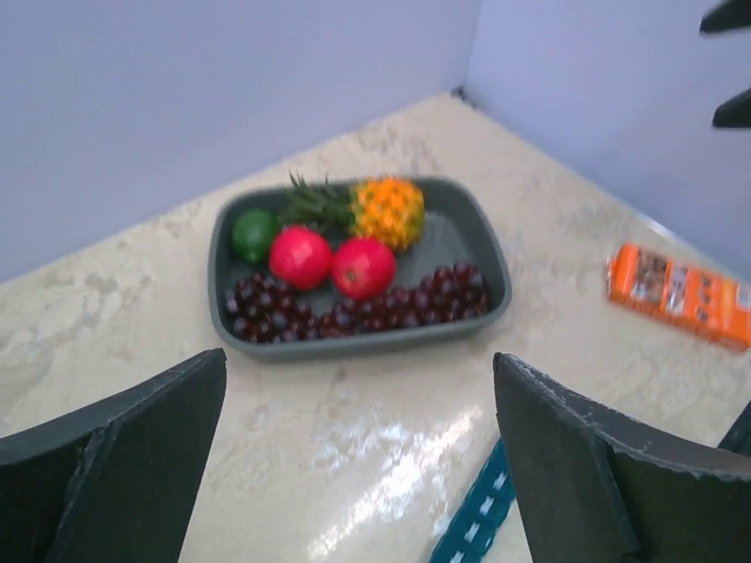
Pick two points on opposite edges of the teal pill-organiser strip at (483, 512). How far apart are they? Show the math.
Actual span ≈ 3.9 cm
Edge pixels: (464, 501), (501, 523)
Span in the image = √((501 - 464)² + (523 - 501)²) = 43 px
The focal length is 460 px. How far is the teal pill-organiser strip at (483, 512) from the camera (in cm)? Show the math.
Distance = focal length · actual span / span in the image = 460 · 3.9 / 43 = 41.7 cm
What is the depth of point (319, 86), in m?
0.719
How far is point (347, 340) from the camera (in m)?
0.487
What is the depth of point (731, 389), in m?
0.550
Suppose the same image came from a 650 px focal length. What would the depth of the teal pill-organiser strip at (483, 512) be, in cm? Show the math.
Distance = focal length · actual span / span in the image = 650 · 3.9 / 43 = 59.0 cm
